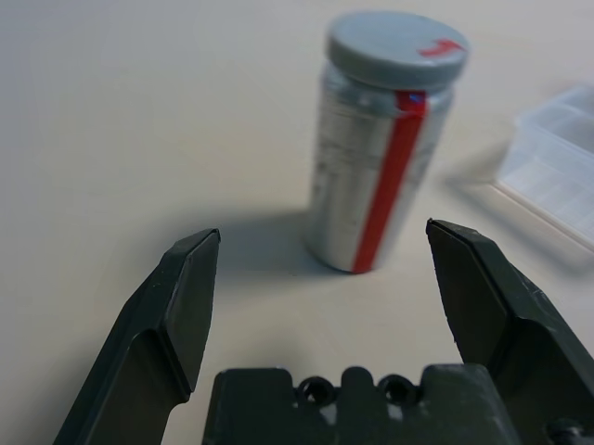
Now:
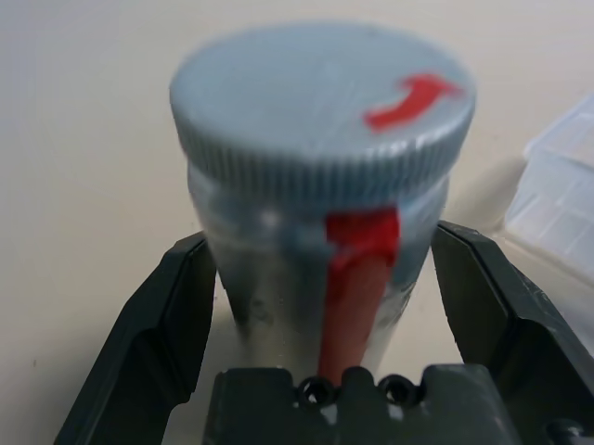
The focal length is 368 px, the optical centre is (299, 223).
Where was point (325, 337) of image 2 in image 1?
[375, 199]
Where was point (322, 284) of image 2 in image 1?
[382, 156]
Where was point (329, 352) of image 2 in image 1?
[375, 212]
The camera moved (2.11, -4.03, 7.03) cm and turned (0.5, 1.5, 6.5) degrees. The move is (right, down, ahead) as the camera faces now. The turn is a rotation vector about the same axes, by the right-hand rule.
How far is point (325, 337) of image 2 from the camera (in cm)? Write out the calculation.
Match in image 1: (375, 199)
Lens distortion: small
With the camera's turn undone = (375, 199) rotated by (-0.5, -1.5, -6.5) degrees = (362, 194)
Shift in y = 194 − 337 = -143 px
Pixels from centre = 194 − 223 = -29 px
Depth = (focal length × move down − pixels from centre × move ahead) ÷ shift = (368 × (-4.03) − (-29) × 7.03) ÷ (-143) = (-1483.04 − (-203.87)) ÷ (-143) = -1279.17 ÷ (-143) = 8.9 cm
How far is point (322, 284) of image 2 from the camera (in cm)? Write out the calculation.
Match in image 1: (382, 156)
Lens distortion: small
With the camera's turn undone = (382, 156) rotated by (-0.5, -1.5, -6.5) degrees = (364, 151)
Shift in y = 151 − 284 = -133 px
Pixels from centre = 151 − 223 = -72 px
Depth = (focal length × move down − pixels from centre × move ahead) ÷ shift = (368 × (-4.03) − (-72) × 7.03) ÷ (-133) = (-1483.04 − (-506.16)) ÷ (-133) = -976.88 ÷ (-133) = 7.3 cm
